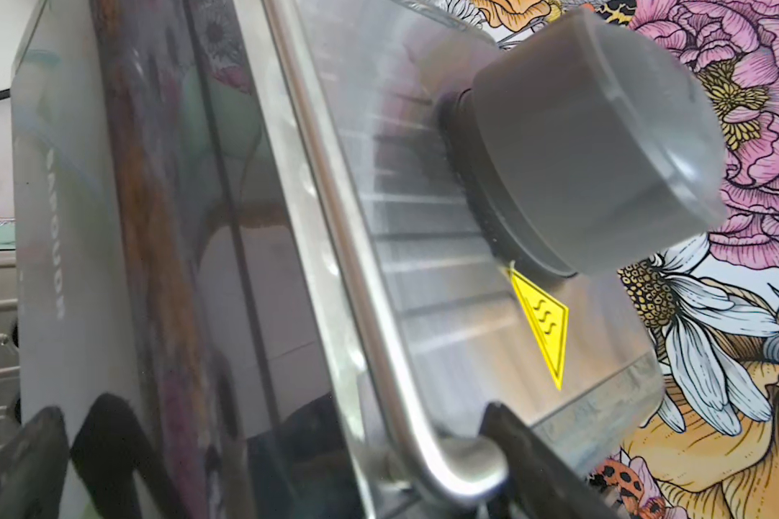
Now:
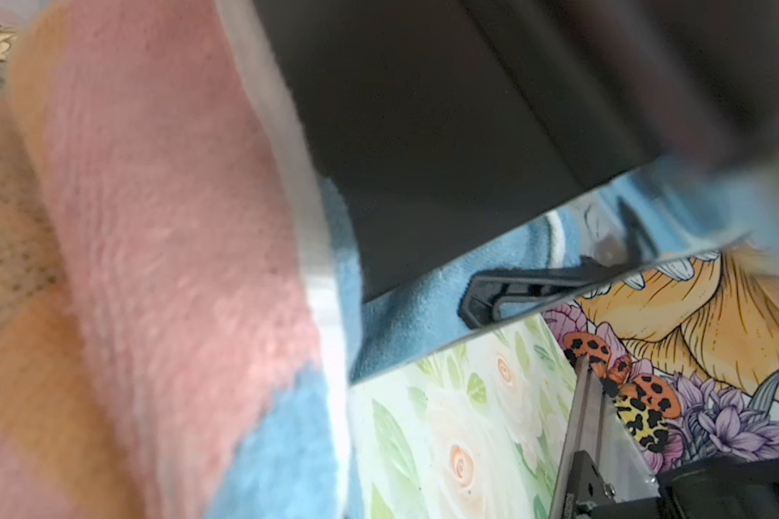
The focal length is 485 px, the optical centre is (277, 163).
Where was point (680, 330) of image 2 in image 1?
[720, 487]
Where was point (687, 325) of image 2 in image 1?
[729, 483]
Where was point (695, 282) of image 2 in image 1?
[742, 440]
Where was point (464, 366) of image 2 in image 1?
hidden
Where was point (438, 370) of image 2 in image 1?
hidden
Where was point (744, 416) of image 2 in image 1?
out of view
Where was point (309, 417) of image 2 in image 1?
moved
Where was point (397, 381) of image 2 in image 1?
hidden
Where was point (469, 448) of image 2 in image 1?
out of view
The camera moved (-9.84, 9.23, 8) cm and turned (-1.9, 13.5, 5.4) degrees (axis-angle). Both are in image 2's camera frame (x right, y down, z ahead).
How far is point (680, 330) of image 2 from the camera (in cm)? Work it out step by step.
In image 1: (720, 487)
Lens distortion: small, but non-square pixels can throw off triangulation
Depth ≈ 58.5 cm
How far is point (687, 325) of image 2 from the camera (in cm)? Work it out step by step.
In image 1: (729, 483)
Lens distortion: small, but non-square pixels can throw off triangulation
Depth ≈ 58.0 cm
